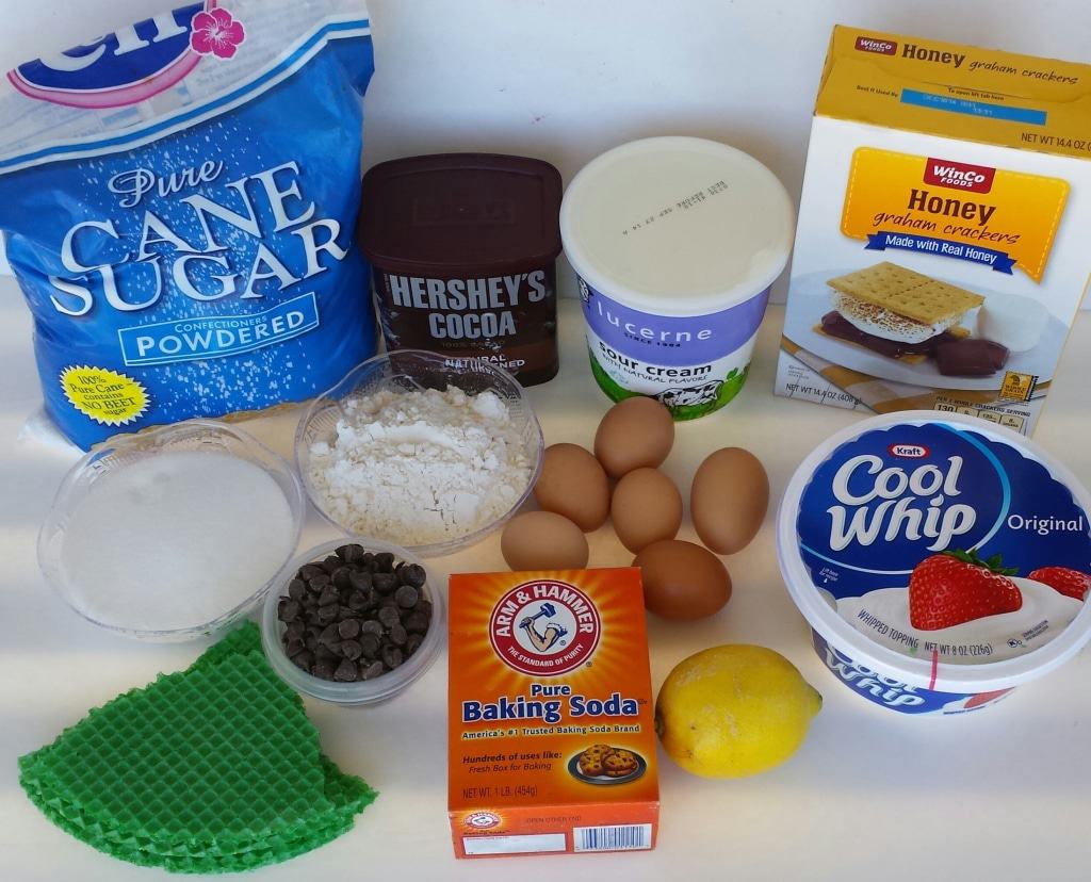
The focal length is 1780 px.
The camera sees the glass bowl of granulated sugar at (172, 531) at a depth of 0.88 m.
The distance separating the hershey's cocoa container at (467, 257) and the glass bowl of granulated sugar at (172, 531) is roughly 0.20 m.
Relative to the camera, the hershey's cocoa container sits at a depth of 0.89 m.
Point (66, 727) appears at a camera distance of 0.84 m.
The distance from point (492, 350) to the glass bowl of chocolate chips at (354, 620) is 0.19 m.
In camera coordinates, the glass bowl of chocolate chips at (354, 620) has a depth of 0.83 m.
